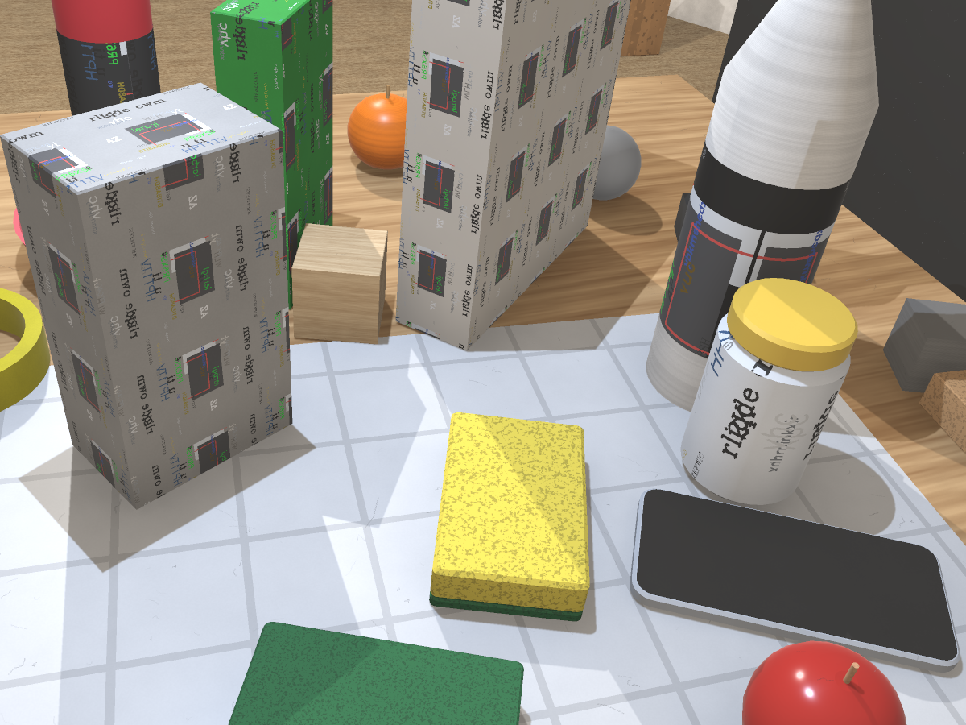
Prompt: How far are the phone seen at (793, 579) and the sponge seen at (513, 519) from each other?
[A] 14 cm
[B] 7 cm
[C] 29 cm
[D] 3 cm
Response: [A]

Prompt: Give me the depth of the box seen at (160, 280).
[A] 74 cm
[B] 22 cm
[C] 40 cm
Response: [C]

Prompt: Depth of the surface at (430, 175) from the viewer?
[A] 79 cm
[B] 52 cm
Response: [B]

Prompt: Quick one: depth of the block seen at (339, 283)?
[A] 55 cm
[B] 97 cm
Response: [A]

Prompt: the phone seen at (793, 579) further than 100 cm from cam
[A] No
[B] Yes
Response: [A]

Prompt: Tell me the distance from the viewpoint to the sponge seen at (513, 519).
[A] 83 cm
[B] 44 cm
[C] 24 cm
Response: [B]

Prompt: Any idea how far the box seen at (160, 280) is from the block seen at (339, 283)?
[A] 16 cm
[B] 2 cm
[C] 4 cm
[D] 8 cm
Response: [A]

